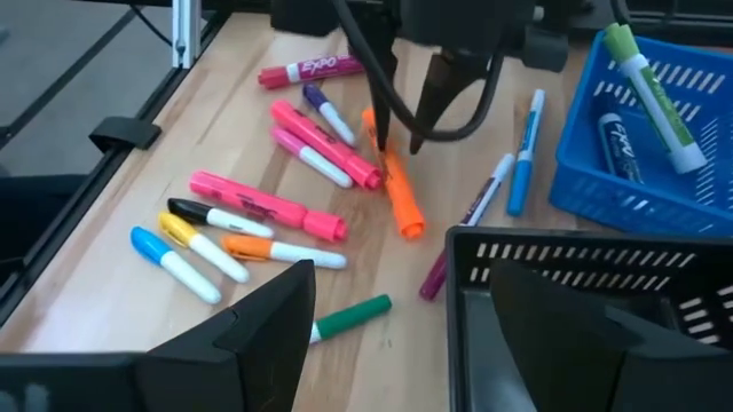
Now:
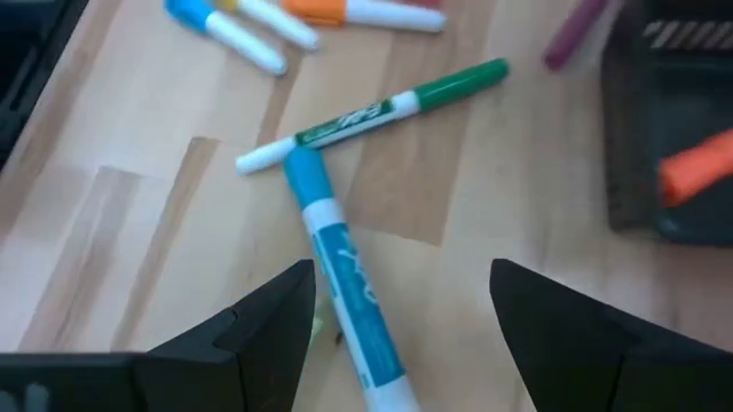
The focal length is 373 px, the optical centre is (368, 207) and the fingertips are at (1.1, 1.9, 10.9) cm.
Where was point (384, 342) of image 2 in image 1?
out of view
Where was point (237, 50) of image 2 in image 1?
[183, 283]
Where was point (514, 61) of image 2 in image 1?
[396, 295]
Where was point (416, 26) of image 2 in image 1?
[325, 264]
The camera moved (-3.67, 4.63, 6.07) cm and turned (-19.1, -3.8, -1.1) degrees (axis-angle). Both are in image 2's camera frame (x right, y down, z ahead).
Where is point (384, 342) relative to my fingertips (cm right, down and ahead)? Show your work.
Match in image 1: out of view, so can't triangulate
Estimated depth ≈ 14.2 cm
Right of the camera = (x − centre x) × depth / focal length = (384 − 368) × 14.2 / 373 = 0.6 cm
Down from the camera = (y − centre y) × depth / focal length = (342 − 207) × 14.2 / 373 = 5.1 cm
From the fingertips = (right, down, depth) − fingertips = (0.6, 5.1, 14.2) − (1.1, 1.9, 10.9) = (-0.5, 3.2, 3.3) cm
Would closing now pinch that exact spot? no
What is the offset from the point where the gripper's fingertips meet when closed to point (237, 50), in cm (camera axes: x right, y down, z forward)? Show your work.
Match in image 1: (183, 283)
Lens distortion: small
Without the rotation = (183, 283) rotated by (19.1, 3.8, 1.1) degrees = (214, 154)
Disparity in y = 154 − 50 = 104 px
Pixels from centre = 154 − 207 = -53 px
Depth = (focal length × move down − pixels from centre × move ahead) / disparity = (373 × 4.63 − (-53) × 6.07) / 104 = (1726.99 − (-321.71)) / 104 = 2048.7 / 104 = 19.7 cm
Right of the camera = (x − centre x) × depth / focal length = (237 − 368) × 19.7 / 373 = -6.9 cm
Down from the camera = (y − centre y) × depth / focal length = (50 − 207) × 19.7 / 373 = -8.3 cm
From the fingertips = (right, down, depth) − fingertips = (-6.9, -8.3, 19.7) − (1.1, 1.9, 10.9) = (-8.0, -10.2, 8.8) cm
Would closing now pinch that exact spot? no
